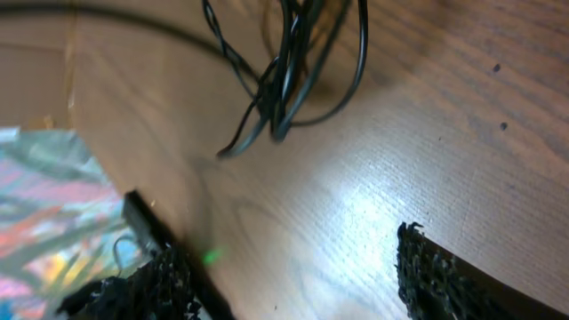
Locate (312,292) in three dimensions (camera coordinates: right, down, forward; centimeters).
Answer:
(3.5, 15.0, 32.5)

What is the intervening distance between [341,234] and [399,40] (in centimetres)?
18.2

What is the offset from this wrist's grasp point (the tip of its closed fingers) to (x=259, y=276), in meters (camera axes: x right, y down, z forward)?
(-0.029, 0.120, 0.282)

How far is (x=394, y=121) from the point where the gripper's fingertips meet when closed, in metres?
0.18

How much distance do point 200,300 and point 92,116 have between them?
19.10 inches

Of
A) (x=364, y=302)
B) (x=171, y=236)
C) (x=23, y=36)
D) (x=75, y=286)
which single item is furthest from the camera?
(x=75, y=286)

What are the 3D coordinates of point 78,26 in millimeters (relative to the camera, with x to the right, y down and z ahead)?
(-438, -286, 617)

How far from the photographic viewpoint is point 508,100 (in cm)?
19.0

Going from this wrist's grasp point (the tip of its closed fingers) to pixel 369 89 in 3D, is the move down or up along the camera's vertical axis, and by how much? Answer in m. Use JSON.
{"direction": "up", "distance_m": 0.094}

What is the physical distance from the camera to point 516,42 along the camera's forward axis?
183mm

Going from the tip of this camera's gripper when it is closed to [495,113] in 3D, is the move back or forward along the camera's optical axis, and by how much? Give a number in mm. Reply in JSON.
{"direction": "forward", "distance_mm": 101}

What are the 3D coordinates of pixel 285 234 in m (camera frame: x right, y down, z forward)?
(0.005, 0.088, 0.335)

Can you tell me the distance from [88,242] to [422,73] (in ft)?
4.07

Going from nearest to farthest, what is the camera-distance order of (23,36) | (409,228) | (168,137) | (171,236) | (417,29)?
(417,29), (409,228), (168,137), (171,236), (23,36)

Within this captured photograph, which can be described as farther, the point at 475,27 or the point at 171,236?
the point at 171,236

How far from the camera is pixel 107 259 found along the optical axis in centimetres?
117.7

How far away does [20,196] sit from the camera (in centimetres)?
80.1

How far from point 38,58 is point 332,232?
752 millimetres

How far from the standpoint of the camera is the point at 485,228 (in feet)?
0.69

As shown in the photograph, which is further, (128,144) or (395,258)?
(128,144)

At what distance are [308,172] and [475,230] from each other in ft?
0.50

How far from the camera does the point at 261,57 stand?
0.32m

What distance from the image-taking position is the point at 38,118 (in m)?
0.71

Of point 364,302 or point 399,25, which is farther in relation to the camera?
point 364,302

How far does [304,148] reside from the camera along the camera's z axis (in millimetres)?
299

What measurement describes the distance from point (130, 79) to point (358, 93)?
430 millimetres

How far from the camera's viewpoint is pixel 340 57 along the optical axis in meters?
0.26
